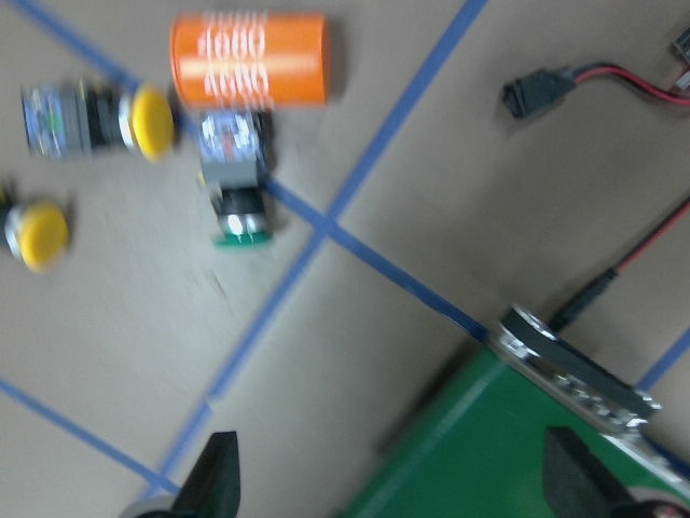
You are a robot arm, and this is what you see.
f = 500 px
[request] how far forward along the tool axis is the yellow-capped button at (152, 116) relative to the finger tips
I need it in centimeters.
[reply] about 14.3 cm
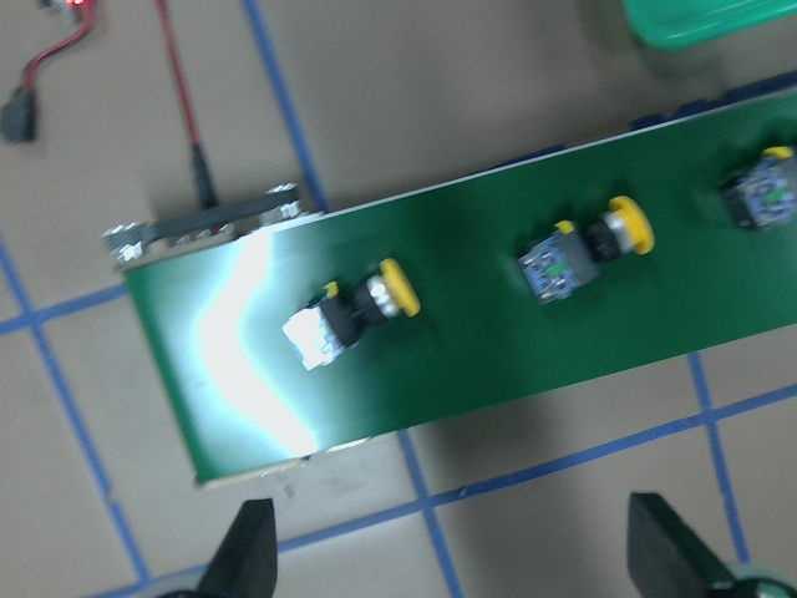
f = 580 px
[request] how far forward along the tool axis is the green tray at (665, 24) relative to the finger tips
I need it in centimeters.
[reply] about 27.4 cm
